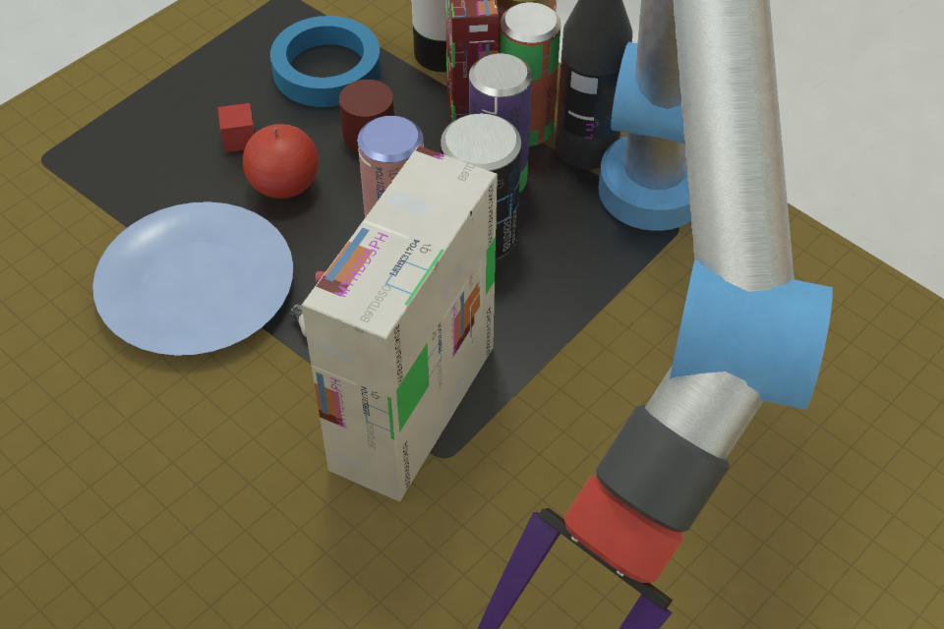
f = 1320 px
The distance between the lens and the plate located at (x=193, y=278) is 114.3 cm.
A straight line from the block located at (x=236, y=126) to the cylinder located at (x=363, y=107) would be 11.9 cm long.
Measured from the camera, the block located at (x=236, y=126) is 122.1 cm away.
